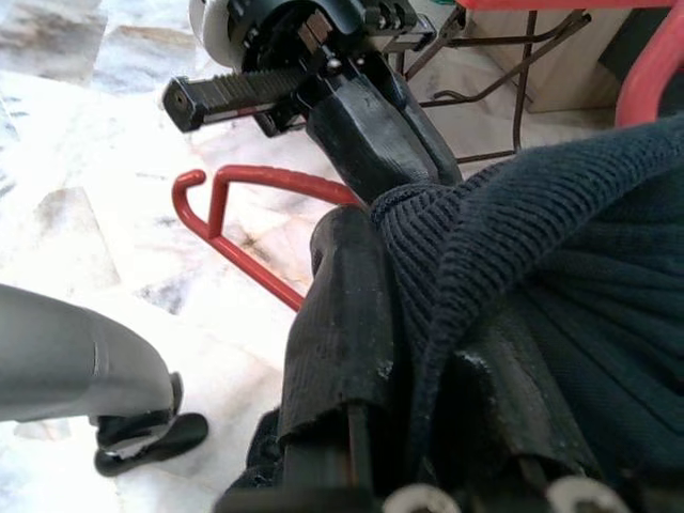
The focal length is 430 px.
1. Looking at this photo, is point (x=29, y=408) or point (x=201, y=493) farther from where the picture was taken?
Farther: point (x=201, y=493)
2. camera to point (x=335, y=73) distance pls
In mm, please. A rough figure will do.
143 mm.
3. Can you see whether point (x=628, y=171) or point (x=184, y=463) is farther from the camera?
Point (x=184, y=463).
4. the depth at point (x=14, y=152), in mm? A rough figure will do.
Point (x=14, y=152) sits about 980 mm away.
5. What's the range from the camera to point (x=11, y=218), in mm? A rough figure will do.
Depth: 886 mm.
